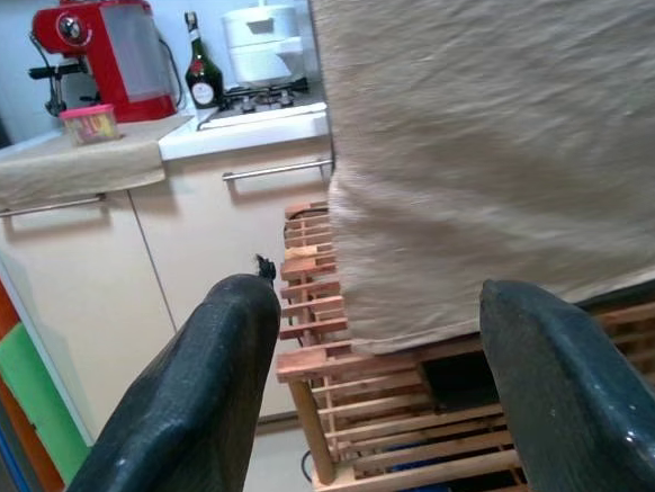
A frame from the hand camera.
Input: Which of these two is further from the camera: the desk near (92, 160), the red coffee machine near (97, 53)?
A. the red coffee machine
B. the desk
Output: A
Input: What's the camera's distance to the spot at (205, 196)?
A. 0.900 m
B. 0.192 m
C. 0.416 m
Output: A
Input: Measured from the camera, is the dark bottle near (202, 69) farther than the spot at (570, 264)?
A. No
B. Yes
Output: B
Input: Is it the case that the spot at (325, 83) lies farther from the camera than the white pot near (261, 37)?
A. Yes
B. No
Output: B
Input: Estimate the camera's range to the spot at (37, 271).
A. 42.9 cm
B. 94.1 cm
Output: B
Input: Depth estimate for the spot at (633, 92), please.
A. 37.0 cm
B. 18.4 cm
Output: A
